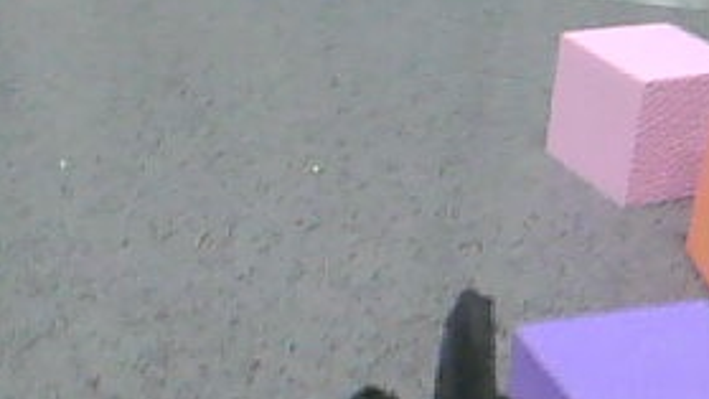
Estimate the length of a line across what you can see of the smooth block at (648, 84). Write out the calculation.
True size ≈ 8.5 cm
Edges: (597, 187), (678, 25)
Apparent size = √((678 - 597)² + (187 - 25)²) = 181 px
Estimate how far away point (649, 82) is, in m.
0.507
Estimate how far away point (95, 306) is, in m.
0.425
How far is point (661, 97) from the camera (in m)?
0.513
